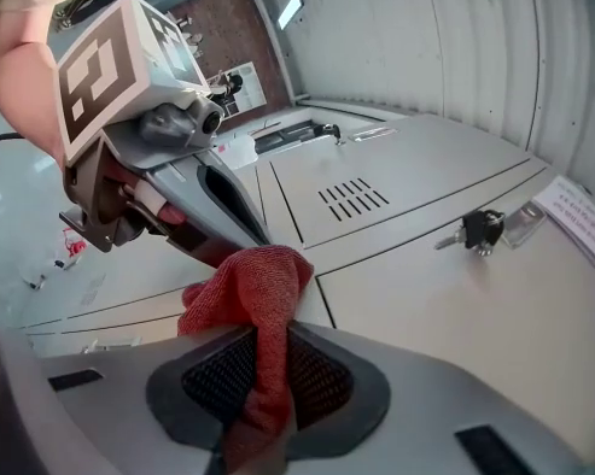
**Depth reading at the cloth @ (248, 285)? Tell me briefly.**
In camera coordinates, the cloth @ (248, 285) has a depth of 3.3 inches.

**If I'm looking through this camera, how far away is pixel (384, 281)? Tell me briefly.**
Relative to the camera, pixel (384, 281) sits at a depth of 5.1 inches.

**Please tell me the depth of pixel (208, 254) as seen from the camera. Tell me briefly.**
Pixel (208, 254) is at a depth of 4.0 inches.

